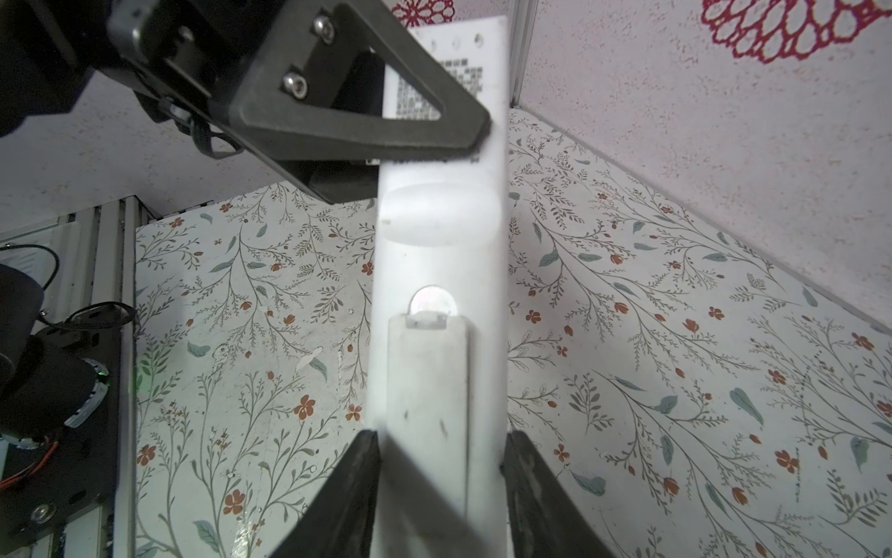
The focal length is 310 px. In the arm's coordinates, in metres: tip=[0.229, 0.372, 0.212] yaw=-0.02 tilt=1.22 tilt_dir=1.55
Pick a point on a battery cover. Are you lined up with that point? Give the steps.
Battery cover: pixel (428, 386)
Going straight down, the gripper lands at: (439, 449)
Error right in the image ≈ -0.003 m
Error up in the image ≈ 0.012 m
Image right, in the arm's axes = (cos(yaw), sin(yaw)) = (cos(-0.02), sin(-0.02)) = (1.000, -0.020)
Image up, in the arm's axes = (-sin(yaw), cos(yaw)) = (0.020, 1.000)
Move = error right × image right + error up × image up = -0.003 × (1.000, -0.020) + 0.012 × (0.020, 1.000) = (-0.003, 0.012) m
Goal = tip + move = (0.229, 0.372) + (-0.003, 0.012) = (0.226, 0.384) m
Distance to move = √((-0.003)² + 0.012²) = 0.012 m
Lined up (within 0.02 m)? 0.012 < 0.02, so yes
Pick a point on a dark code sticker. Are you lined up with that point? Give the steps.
Dark code sticker: pixel (419, 92)
Going straight down, the gripper lands at: (439, 449)
Error right in the image ≈ -0.006 m
Error up in the image ≈ 0.093 m
Image right, in the arm's axes = (cos(yaw), sin(yaw)) = (cos(-0.02), sin(-0.02)) = (1.000, -0.020)
Image up, in the arm's axes = (-sin(yaw), cos(yaw)) = (0.020, 1.000)
Move = error right × image right + error up × image up = -0.006 × (1.000, -0.020) + 0.093 × (0.020, 1.000) = (-0.004, 0.093) m
Goal = tip + move = (0.229, 0.372) + (-0.004, 0.093) = (0.225, 0.465) m
Distance to move = √((-0.004)² + 0.093²) = 0.093 m
Lined up (within 0.02 m)? 0.093 ≥ 0.02, so no
